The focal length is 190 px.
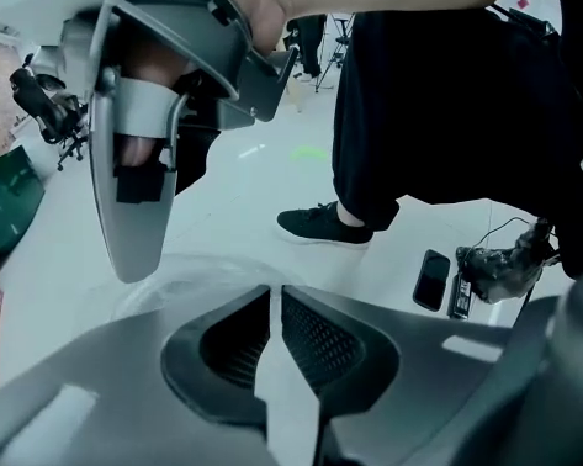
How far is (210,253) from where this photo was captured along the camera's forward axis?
1.808 ft

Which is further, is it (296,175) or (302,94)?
(302,94)

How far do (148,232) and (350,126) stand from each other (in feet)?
0.964

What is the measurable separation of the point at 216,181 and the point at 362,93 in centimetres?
69.2

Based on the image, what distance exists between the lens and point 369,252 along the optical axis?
540mm

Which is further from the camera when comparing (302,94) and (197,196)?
(302,94)

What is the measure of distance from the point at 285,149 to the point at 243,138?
0.292 m

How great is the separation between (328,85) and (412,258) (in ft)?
6.048

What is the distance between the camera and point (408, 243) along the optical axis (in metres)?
0.543

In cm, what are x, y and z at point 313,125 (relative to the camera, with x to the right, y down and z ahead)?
(14.6, -64.4, 100.1)

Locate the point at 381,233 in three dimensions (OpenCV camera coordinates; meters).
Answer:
(0.283, 0.008, 0.569)

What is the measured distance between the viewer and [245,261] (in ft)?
1.756

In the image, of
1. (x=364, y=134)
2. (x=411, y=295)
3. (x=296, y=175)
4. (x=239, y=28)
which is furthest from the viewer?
(x=296, y=175)

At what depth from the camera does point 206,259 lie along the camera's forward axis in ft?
1.770

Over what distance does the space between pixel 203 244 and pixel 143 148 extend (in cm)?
55.4

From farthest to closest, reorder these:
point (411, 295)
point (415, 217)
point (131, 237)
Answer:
point (415, 217), point (411, 295), point (131, 237)

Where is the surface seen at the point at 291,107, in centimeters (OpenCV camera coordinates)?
(1.6, -92.6, 119.0)

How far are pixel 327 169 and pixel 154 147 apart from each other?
0.751 metres

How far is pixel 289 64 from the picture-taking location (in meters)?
0.099

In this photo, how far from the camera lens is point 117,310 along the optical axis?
0.424m

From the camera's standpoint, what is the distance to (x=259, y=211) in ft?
2.088

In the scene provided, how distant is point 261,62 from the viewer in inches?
3.43

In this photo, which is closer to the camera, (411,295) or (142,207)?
(142,207)
